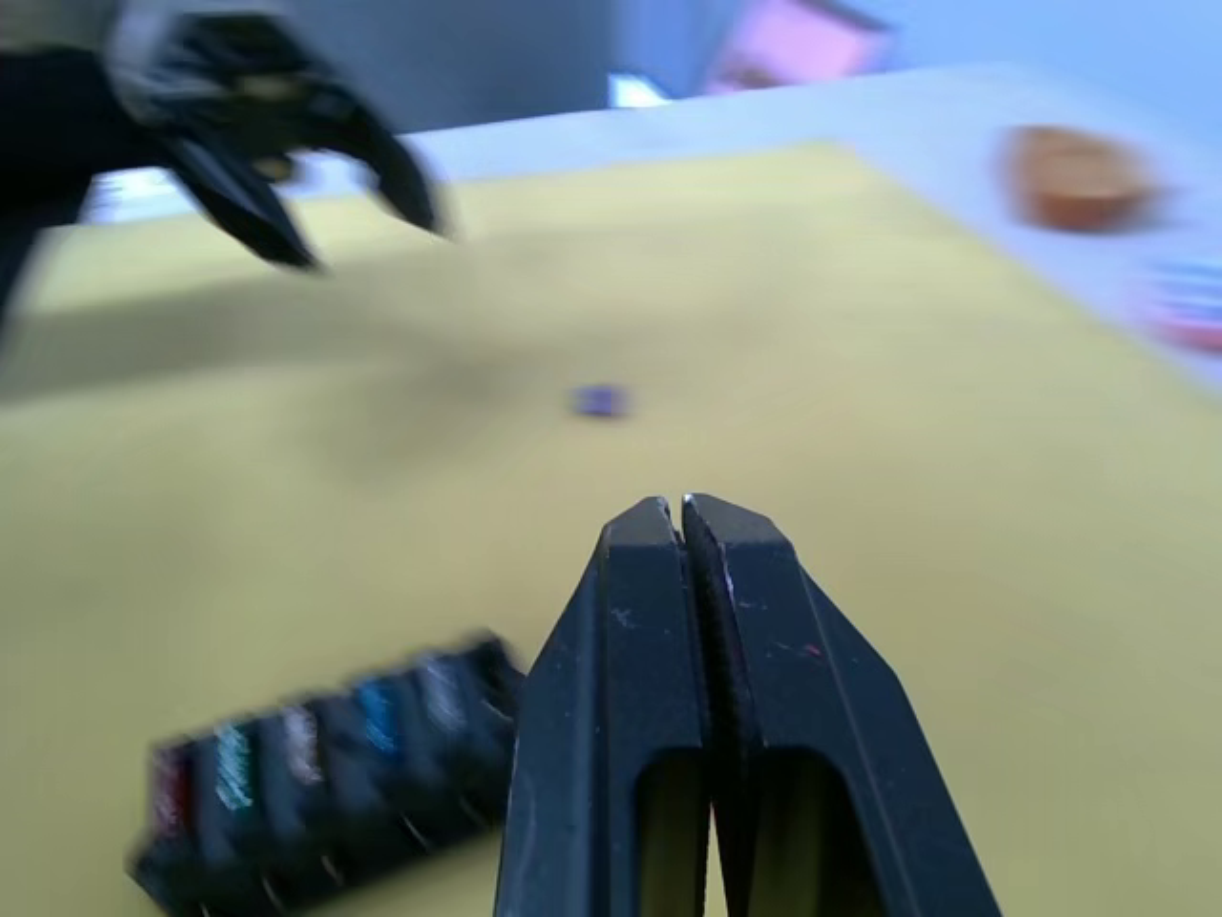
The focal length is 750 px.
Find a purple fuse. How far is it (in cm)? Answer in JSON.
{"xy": [596, 400], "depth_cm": 32.7}
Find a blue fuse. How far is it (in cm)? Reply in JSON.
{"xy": [375, 696], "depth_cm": 19.4}
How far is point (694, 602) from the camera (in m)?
0.077
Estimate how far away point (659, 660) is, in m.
0.064
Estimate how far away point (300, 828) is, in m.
0.172
